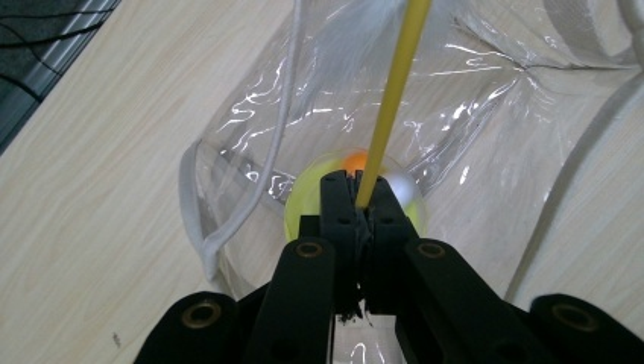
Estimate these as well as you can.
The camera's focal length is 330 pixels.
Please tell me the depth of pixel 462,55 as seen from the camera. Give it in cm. 30.0 cm
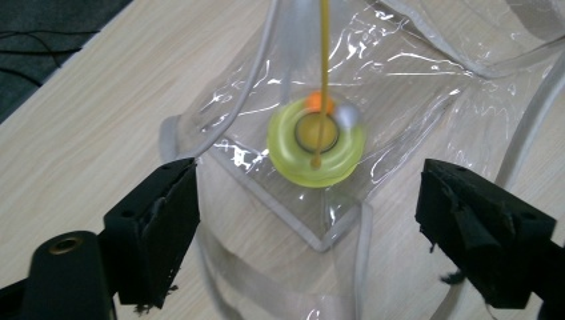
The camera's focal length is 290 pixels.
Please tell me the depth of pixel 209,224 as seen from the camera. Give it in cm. 29.8 cm
